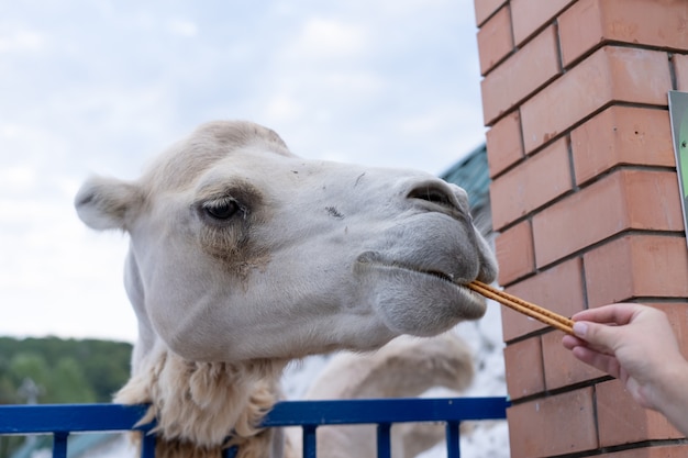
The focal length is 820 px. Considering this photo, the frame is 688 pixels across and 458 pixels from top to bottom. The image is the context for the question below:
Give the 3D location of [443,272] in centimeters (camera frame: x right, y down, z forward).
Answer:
(23, 10, 190)

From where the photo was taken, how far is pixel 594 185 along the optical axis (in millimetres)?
2123

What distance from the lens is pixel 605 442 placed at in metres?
2.02

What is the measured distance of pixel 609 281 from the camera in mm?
2027

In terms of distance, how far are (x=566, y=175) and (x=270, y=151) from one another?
925 mm

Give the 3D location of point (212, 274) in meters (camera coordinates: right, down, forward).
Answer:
(-0.38, 0.13, 2.35)

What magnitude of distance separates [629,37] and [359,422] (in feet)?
4.40

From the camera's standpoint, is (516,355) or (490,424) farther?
(490,424)

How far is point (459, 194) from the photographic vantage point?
2014 millimetres

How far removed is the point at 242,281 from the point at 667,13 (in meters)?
1.36

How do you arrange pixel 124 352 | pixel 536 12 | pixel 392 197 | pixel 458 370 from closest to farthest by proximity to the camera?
pixel 392 197
pixel 536 12
pixel 458 370
pixel 124 352

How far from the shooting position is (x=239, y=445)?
2660 mm

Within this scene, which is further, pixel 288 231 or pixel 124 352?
pixel 124 352

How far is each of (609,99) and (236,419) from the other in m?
1.47

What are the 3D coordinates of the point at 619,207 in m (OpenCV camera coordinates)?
(0.68, -0.05, 2.01)

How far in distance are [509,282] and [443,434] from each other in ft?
8.03

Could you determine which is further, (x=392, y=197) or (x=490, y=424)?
(x=490, y=424)

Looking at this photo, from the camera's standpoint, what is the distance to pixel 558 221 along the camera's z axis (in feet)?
7.41

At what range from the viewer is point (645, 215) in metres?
2.00

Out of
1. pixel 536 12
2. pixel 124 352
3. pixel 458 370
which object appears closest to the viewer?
pixel 536 12

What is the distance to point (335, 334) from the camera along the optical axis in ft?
7.00

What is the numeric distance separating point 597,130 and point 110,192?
1547 mm

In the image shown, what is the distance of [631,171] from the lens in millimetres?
2025
